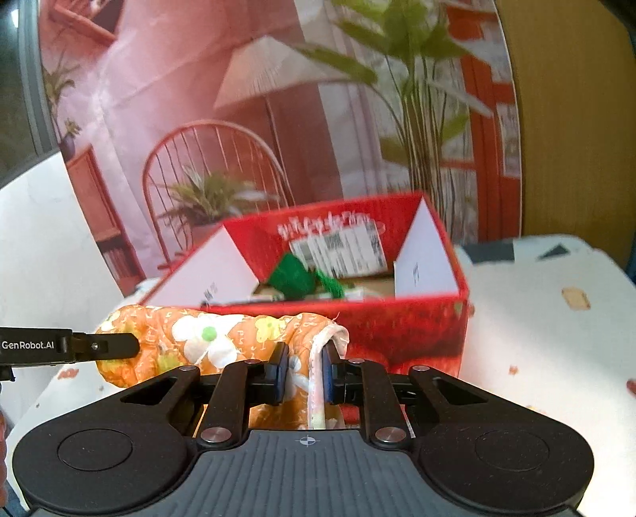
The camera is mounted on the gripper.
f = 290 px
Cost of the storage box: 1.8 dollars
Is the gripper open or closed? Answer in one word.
Closed
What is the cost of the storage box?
The storage box costs 1.8 dollars.
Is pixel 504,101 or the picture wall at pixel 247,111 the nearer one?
pixel 504,101
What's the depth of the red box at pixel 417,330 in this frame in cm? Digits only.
19.6
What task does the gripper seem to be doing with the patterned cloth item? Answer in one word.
Packing
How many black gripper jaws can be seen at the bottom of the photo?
Two jaws
